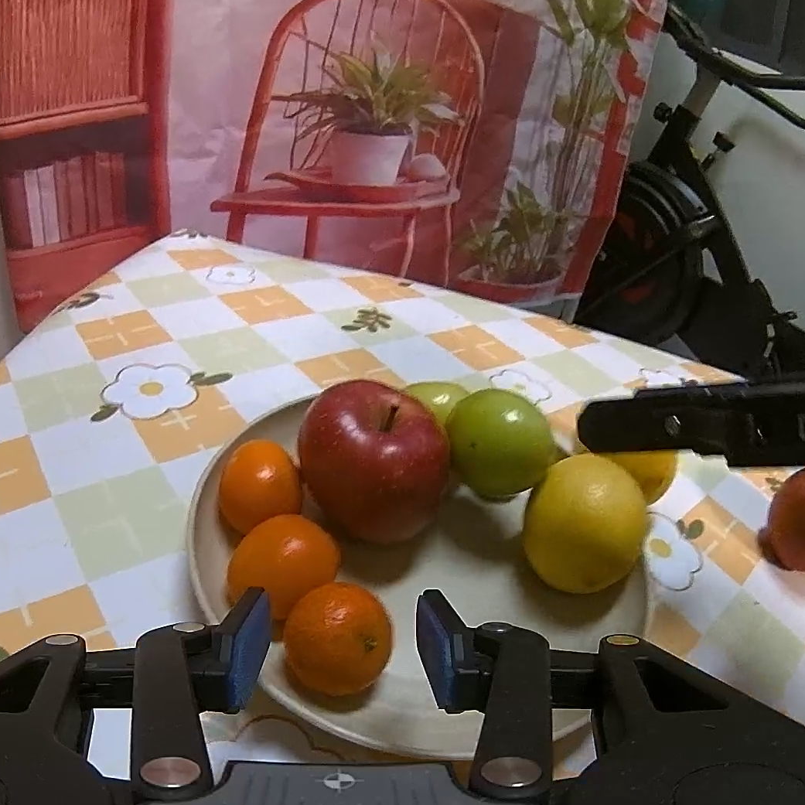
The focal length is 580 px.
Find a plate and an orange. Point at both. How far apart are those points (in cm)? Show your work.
Plate: pixel (441, 727), depth ≈ 18.4 cm
Orange: pixel (337, 637), depth ≈ 17.7 cm
Difference in the image plane ≈ 5.1 cm
Depth difference = 18.4 - 17.7 = 0.7 cm
Straight-line distance = √(difference in the image plane² + depth difference²) = √(5.1² + 0.7²) = 5.1 cm
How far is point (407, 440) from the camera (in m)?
0.220
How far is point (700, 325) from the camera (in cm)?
118.6
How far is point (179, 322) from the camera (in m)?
0.385
